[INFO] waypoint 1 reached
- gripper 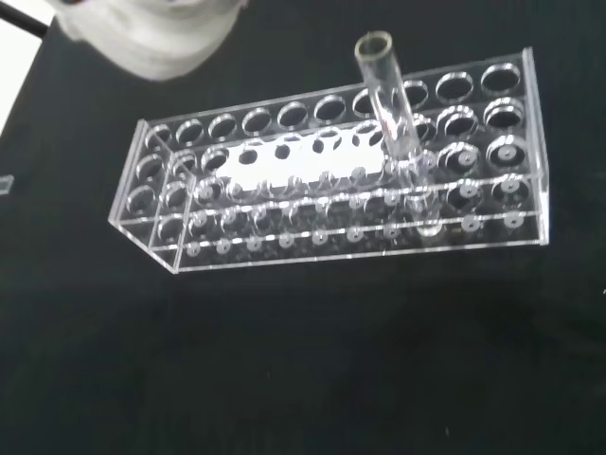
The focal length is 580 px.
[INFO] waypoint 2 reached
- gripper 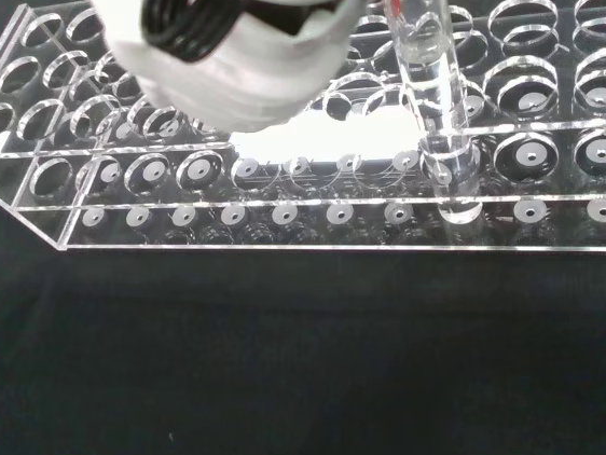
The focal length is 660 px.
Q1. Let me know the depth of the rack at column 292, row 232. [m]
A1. 0.266

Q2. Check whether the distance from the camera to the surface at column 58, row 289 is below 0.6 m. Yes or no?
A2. Yes.

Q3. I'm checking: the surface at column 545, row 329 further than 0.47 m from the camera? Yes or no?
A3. No.

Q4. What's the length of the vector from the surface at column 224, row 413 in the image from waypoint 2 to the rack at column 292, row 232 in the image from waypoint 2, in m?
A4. 0.075

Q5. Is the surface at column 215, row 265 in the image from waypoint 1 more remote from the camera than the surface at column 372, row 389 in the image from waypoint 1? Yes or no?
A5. Yes.

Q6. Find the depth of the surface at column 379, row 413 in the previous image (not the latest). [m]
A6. 0.311

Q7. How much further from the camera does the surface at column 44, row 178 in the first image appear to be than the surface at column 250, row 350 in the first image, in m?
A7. 0.152

